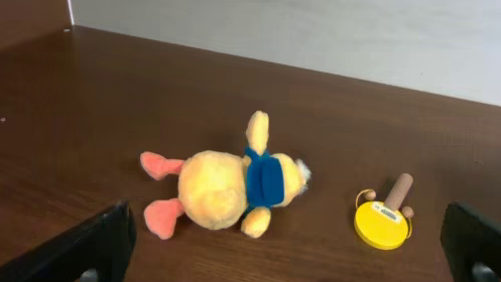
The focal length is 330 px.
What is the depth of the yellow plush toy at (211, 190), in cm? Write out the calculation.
Real size ≈ 13.9 cm
Endpoints: (144, 215), (293, 161)
Apparent size = √((293 - 144)² + (215 - 161)²) = 158 px
Distance from the camera = focal length · real size / apparent size = 330 · 13.9 / 158 = 29.0 cm
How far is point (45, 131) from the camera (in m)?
0.378
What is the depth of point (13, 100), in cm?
42.3
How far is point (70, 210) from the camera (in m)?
0.288
